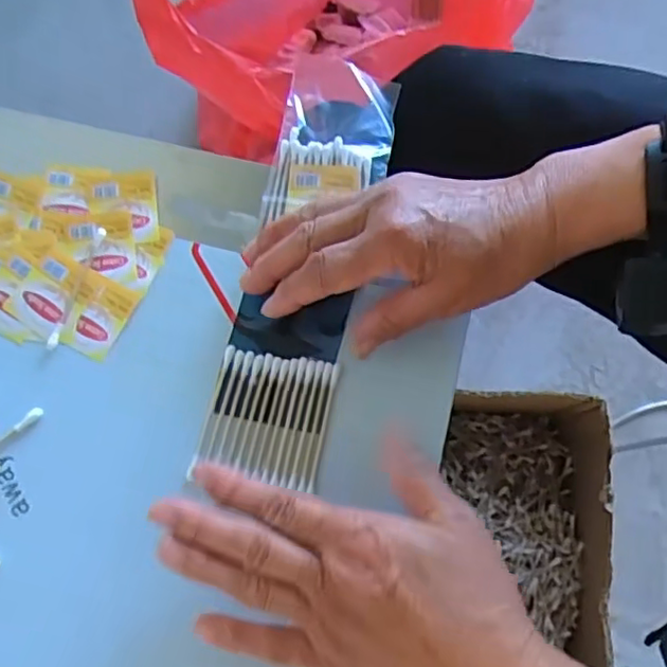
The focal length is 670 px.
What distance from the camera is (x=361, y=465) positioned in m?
0.332

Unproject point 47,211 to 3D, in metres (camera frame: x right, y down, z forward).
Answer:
(-0.166, -0.071, 0.388)

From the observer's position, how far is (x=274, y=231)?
349 millimetres

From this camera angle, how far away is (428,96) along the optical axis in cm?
37.8

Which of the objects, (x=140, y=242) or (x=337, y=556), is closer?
(x=337, y=556)

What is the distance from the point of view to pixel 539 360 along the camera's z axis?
82.3cm

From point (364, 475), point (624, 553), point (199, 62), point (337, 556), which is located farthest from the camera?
point (624, 553)

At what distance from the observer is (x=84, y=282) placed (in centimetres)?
37.6

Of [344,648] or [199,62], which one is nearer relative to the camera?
[344,648]

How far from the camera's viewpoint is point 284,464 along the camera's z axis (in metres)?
0.352

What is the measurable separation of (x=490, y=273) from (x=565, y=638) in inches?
20.56

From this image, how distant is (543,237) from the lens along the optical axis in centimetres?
30.5

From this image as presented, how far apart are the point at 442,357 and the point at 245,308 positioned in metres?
0.112

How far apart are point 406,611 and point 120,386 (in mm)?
191

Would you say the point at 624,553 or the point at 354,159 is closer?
the point at 354,159

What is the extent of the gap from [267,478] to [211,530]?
0.051m

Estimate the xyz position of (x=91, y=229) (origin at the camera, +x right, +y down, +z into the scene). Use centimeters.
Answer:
(-13.8, -5.9, 38.2)

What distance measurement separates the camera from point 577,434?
2.342ft

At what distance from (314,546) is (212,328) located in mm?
136

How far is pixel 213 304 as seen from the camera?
0.374 m

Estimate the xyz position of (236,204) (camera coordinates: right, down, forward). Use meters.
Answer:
(-0.056, -0.075, 0.391)

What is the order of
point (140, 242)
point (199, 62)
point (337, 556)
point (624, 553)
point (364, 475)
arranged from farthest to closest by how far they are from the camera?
point (624, 553) → point (199, 62) → point (140, 242) → point (364, 475) → point (337, 556)
